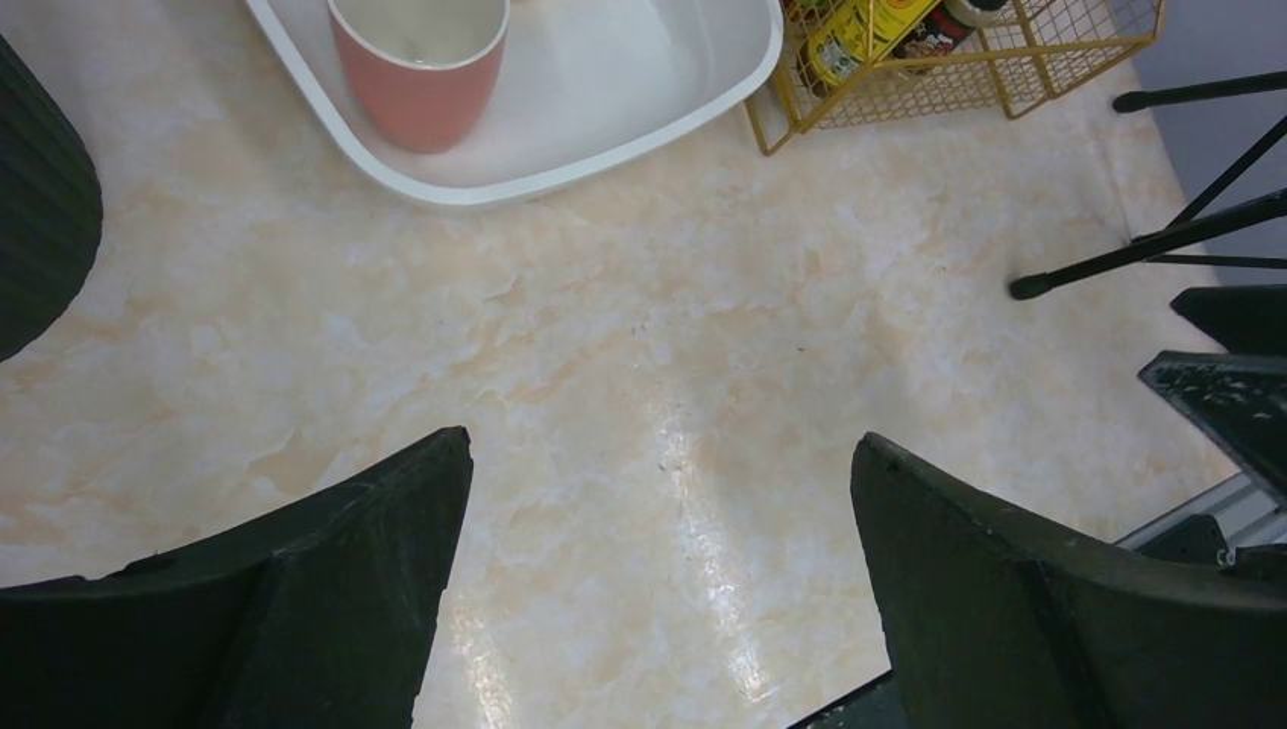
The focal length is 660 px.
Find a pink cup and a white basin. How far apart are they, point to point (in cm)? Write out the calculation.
Pink cup: pixel (422, 46), depth ≈ 38.8 cm
White basin: pixel (627, 69), depth ≈ 44.5 cm
Offset across the image ≈ 12.0 cm
Depth offset = 44.5 - 38.8 = 5.7 cm
Total distance = √(offset across the image² + depth offset²) = √(12.0² + 5.7²) = 13.3 cm
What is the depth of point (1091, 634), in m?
0.067
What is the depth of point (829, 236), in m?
0.478
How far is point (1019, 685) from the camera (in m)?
0.080
